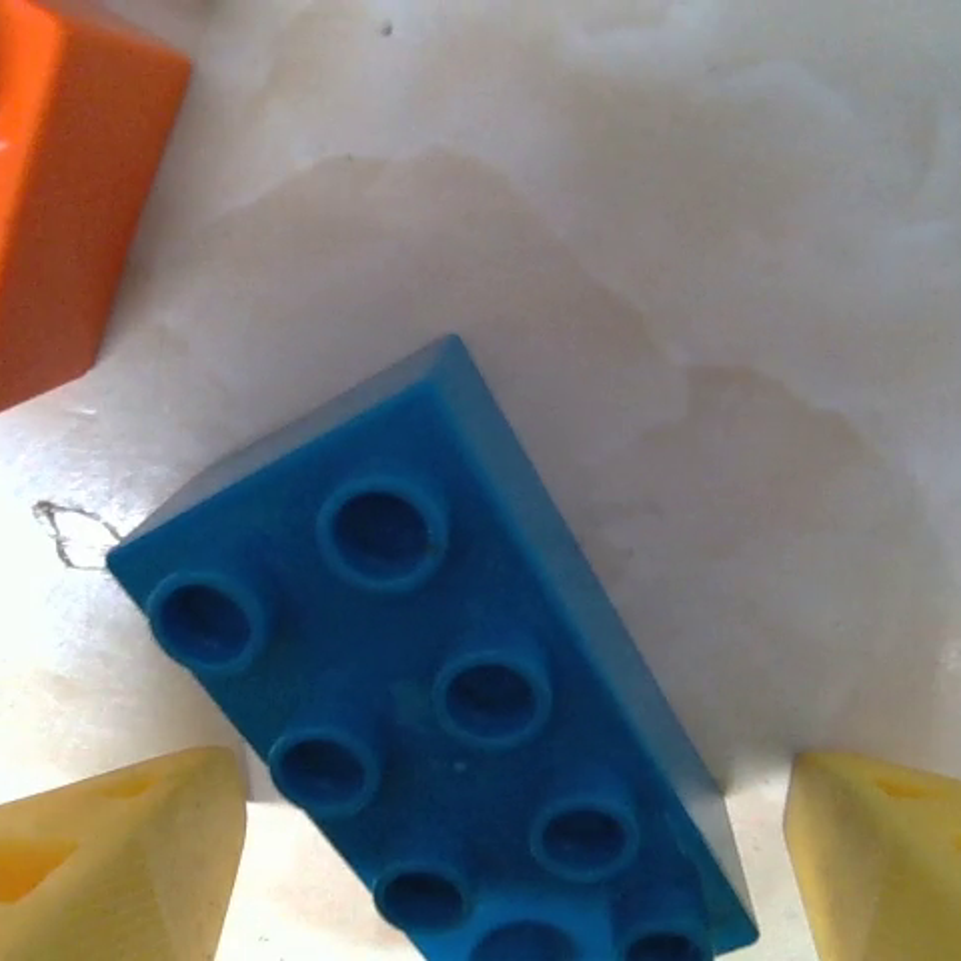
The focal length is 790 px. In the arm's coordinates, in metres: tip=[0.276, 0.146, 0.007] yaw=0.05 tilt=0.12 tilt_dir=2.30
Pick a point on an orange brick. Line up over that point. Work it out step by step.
Orange brick: pixel (23, 115)
Spot straight below the gripper: (516, 786)
Gap right in the picture ≈ -0.032 m
Gap up in the picture ≈ 0.071 m
Picture right, in the arm's axes = (cos(yaw), sin(yaw)) = (cos(0.05), sin(0.05)) = (0.999, 0.050)
Picture up, in the arm's axes = (-sin(yaw), cos(yaw)) = (-0.050, 0.999)
Move = gap right * picture right + gap up * picture up = -0.032 * (0.999, 0.050) + 0.071 * (-0.050, 0.999) = (-0.036, 0.069) m
New position = tip + move = (0.276, 0.146) + (-0.036, 0.069) = (0.240, 0.215) m
Distance to move = sqrt((-0.036)^2 + 0.069^2) = 0.078 m
Lined up already (within 0.02 m)? 0.078 >= 0.02, so no
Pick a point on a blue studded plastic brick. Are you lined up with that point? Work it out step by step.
Blue studded plastic brick: pixel (375, 585)
Spot straight below the gripper: (516, 786)
Gap right in the picture ≈ -0.010 m
Gap up in the picture ≈ 0.038 m
Picture right, in the arm's axes = (cos(yaw), sin(yaw)) = (cos(0.05), sin(0.05)) = (0.999, 0.050)
Picture up, in the arm's axes = (-sin(yaw), cos(yaw)) = (-0.050, 0.999)
Move = gap right * picture right + gap up * picture up = -0.010 * (0.999, 0.050) + 0.038 * (-0.050, 0.999) = (-0.012, 0.037) m
New position = tip + move = (0.276, 0.146) + (-0.012, 0.037) = (0.264, 0.183) m
Distance to move = sqrt((-0.012)^2 + 0.037^2) = 0.039 m
Lined up (within 0.02 m)? 0.039 >= 0.02, so no
